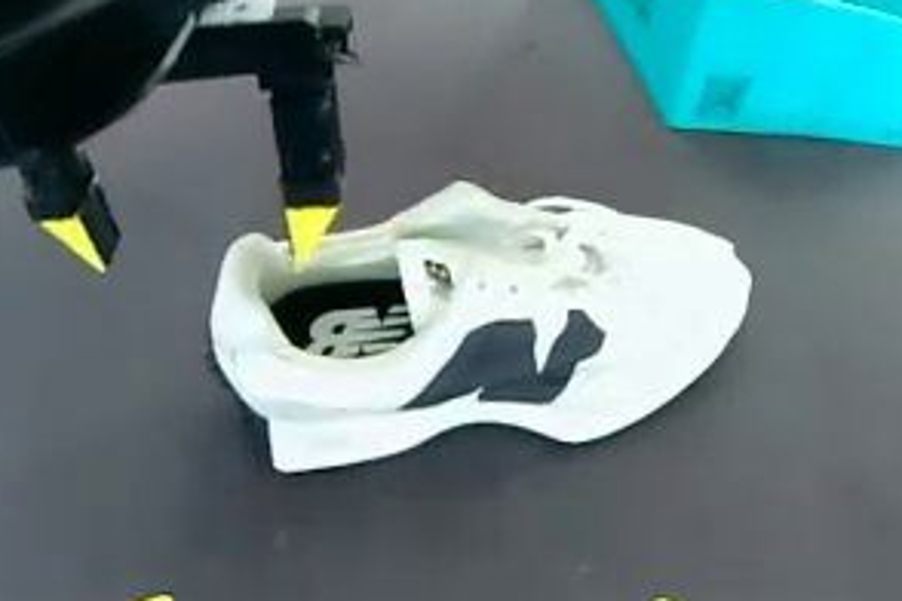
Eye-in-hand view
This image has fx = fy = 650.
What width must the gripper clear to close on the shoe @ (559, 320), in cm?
11.7
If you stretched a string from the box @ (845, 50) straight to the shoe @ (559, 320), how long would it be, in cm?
36.4
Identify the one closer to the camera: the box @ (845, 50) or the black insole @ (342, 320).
black insole
